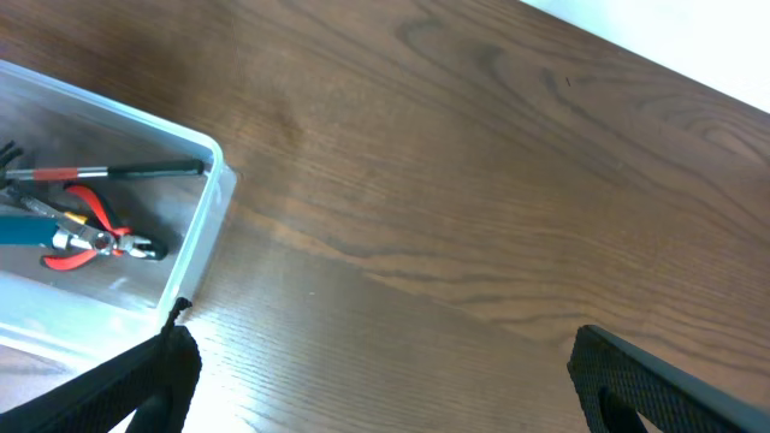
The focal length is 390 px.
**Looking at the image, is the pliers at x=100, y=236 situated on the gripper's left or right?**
left

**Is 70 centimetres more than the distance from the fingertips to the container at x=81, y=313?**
yes

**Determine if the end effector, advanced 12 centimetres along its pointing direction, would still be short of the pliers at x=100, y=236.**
yes

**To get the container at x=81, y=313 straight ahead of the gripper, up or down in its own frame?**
down

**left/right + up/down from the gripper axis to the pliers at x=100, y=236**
left: 25.1 centimetres / down: 8.9 centimetres

